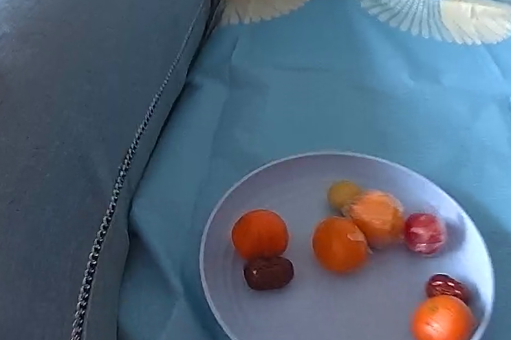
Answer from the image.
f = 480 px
If the camera had to dodge the orange @ (337, 244), which way should it dodge, right or left? Return JSON.
Answer: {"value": "left"}
If the camera rolled a half turn around its lens axis, which side of the image would the plate @ (334, 335) be on, left or right? Return JSON.
Answer: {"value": "left"}
If a pan meant to centre the orange @ (337, 244) went the right way but far too far, which edge of the view would the orange @ (337, 244) drift toward, left or right? Return JSON.
Answer: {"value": "left"}
